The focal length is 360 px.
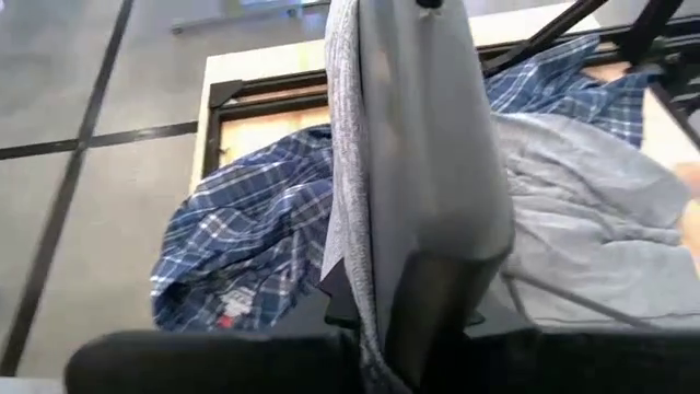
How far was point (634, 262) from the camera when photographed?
42.4 centimetres

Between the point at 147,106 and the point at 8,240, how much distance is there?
31.67 inches

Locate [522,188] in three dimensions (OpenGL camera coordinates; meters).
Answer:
(0.221, 0.015, -0.459)

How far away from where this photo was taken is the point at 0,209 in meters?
1.488

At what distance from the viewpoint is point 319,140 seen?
537 millimetres

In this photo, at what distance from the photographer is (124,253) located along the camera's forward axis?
1.350m

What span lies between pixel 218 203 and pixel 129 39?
2166mm

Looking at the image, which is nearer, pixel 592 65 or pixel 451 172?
pixel 451 172

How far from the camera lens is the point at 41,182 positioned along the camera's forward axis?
61.19 inches

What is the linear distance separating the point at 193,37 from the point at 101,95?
593 mm

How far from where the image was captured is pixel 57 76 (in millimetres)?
1937

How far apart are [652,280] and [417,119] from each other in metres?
0.513

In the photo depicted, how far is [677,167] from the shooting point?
20.23 inches

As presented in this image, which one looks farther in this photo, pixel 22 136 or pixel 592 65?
pixel 22 136

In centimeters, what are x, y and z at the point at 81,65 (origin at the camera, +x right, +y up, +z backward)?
(-153.1, 76.2, -197.6)

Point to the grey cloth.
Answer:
(348, 131)

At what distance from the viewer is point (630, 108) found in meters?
0.552
